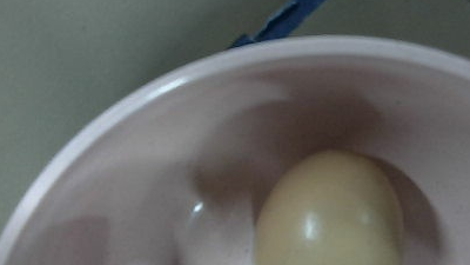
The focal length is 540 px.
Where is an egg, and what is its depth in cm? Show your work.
Location: (328, 239)
Endpoints: (254, 251), (401, 251)
Apparent span = 401 - 254 = 147 px
True span ≈ 4.2 cm
Distance from the camera = focal length * true span / apparent span = 540 * 4.2 / 147 = 15.4 cm
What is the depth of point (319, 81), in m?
0.145
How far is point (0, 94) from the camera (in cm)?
17.1
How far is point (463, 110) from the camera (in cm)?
14.2
